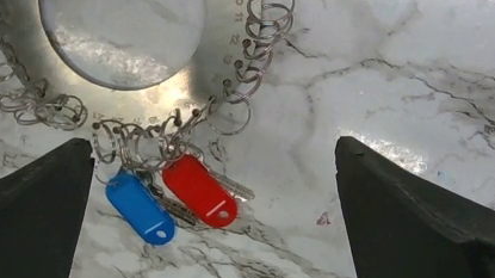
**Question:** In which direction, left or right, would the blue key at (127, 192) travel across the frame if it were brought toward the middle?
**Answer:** right

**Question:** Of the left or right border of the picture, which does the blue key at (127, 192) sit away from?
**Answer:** right

